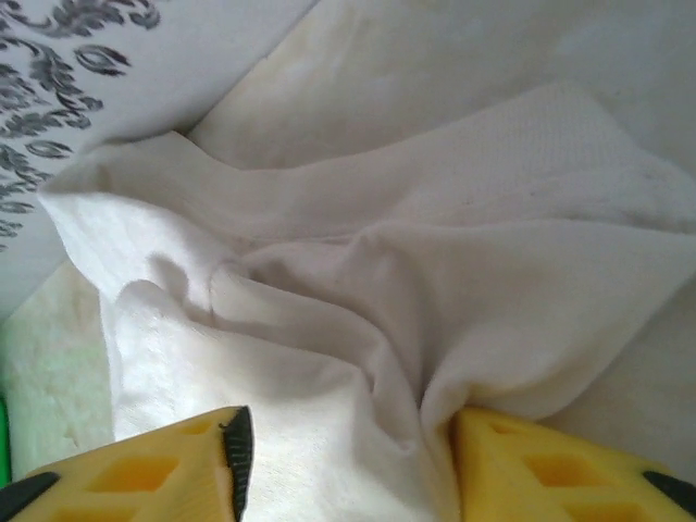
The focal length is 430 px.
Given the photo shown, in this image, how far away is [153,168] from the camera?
15.6cm

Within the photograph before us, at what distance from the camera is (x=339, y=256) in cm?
10.6

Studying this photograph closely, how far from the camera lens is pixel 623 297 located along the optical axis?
0.075 m

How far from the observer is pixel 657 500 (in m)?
0.057

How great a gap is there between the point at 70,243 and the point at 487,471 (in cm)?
16.4

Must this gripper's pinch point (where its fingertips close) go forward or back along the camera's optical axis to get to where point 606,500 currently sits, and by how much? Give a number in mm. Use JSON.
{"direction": "back", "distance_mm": 36}

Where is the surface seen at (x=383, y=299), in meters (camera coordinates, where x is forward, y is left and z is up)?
(0.099, -0.008, -0.008)

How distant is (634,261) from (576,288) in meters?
0.010

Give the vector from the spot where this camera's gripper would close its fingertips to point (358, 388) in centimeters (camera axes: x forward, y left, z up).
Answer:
(0.2, -0.2, 0.8)

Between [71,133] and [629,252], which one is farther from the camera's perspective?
[71,133]

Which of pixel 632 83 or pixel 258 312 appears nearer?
pixel 632 83

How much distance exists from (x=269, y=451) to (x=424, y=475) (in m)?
0.042

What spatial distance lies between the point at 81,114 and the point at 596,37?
0.530 feet

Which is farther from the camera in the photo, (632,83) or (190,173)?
(190,173)

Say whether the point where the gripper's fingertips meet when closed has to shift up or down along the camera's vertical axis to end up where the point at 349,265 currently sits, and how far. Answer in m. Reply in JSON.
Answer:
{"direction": "up", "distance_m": 0.035}

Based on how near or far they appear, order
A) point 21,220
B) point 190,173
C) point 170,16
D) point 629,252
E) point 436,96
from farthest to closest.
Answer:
point 21,220 → point 190,173 → point 170,16 → point 436,96 → point 629,252

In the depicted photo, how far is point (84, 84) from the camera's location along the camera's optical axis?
5.49 inches

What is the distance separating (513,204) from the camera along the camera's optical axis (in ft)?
0.289

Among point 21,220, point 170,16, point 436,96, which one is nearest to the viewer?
point 436,96

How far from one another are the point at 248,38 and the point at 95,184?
0.074m

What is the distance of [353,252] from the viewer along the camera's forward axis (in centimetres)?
10.3

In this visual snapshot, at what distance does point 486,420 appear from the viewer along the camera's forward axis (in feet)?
0.268

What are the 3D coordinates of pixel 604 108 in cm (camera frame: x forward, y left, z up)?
(8.0, -4.8, 3.0)

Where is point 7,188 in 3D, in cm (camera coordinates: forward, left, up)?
(18.8, 15.1, 3.4)

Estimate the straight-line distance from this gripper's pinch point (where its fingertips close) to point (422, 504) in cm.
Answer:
2.1

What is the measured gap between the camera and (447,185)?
9.7 centimetres

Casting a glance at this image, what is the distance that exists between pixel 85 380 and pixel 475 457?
0.265 meters
